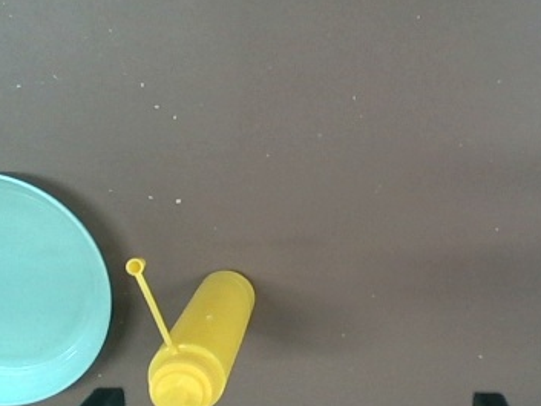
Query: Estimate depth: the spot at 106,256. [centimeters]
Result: ~51.2 centimeters
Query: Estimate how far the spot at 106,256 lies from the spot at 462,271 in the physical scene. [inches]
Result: ~11.6 inches
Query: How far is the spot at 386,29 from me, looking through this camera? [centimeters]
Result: ~44.5 centimeters
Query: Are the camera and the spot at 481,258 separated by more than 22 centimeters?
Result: yes
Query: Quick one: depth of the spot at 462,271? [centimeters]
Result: ~47.8 centimeters
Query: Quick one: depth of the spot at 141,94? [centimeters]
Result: ~47.9 centimeters
